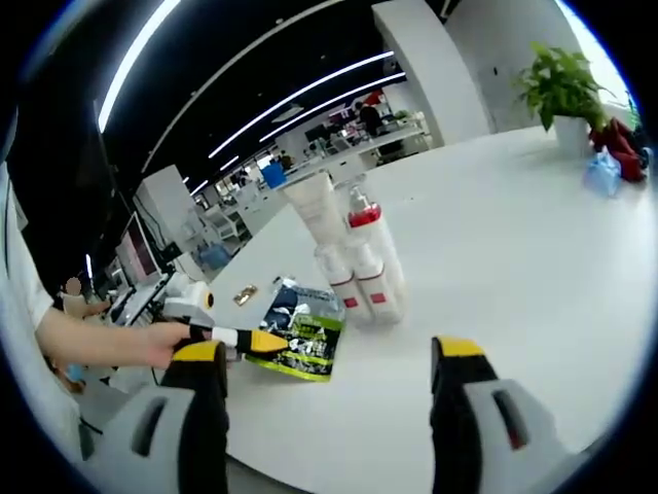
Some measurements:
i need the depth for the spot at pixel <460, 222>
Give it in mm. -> 341 millimeters
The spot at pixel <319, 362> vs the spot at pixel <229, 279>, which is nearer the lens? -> the spot at pixel <319, 362>
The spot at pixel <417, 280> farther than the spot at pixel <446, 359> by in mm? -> 215 millimeters
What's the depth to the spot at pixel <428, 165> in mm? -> 723 millimeters
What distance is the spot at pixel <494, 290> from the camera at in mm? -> 198 millimeters
